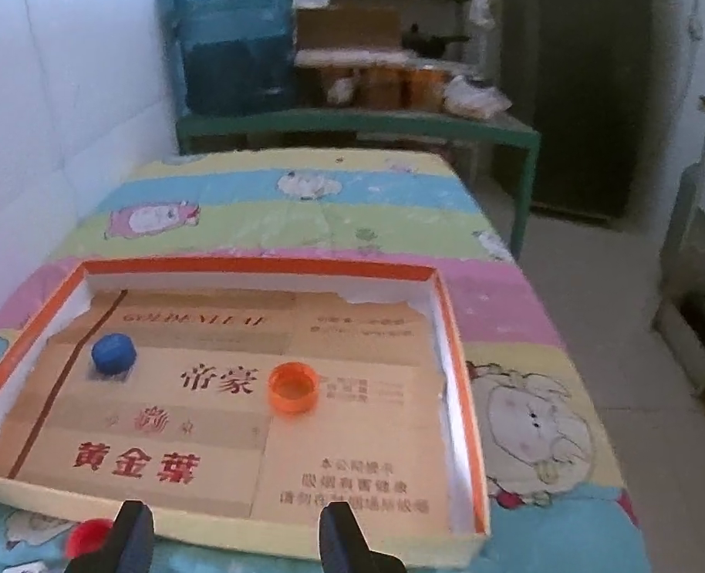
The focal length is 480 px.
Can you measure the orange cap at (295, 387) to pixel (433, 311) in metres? 0.132
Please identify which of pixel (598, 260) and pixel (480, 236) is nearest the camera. pixel (480, 236)
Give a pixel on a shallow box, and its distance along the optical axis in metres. (464, 416), 0.250 m
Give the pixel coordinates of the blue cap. (112, 352)
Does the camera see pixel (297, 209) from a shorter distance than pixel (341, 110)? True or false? true
